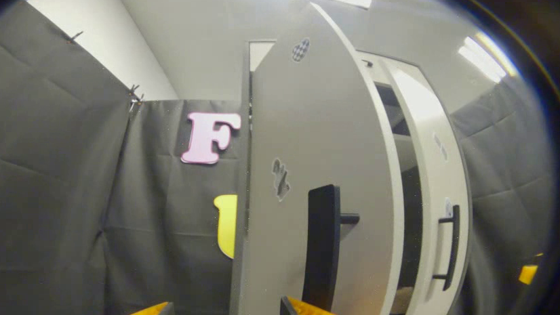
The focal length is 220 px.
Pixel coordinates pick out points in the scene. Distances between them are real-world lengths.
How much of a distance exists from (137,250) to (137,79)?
5.816 feet

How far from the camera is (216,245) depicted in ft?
2.69

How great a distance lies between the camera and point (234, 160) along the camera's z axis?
1024 mm

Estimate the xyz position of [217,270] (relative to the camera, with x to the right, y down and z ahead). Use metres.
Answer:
(-0.246, 0.542, 0.769)

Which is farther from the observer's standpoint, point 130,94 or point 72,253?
point 130,94

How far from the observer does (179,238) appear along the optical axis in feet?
2.61

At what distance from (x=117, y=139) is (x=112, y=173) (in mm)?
220

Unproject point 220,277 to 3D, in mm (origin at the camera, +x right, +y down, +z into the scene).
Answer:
(-232, 574, 758)

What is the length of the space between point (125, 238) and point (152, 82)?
1.92 metres

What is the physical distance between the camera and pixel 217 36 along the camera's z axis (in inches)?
74.37

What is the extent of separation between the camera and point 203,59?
2.17m

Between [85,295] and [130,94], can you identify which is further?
[130,94]

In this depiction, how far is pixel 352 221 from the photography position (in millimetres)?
158

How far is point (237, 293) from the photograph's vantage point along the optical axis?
0.29 m

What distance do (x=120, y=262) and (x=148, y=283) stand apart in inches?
7.09

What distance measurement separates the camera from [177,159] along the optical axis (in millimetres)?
964

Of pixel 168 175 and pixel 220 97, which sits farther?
pixel 220 97

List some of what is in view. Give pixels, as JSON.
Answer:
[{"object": "black handle", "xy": [321, 246]}]
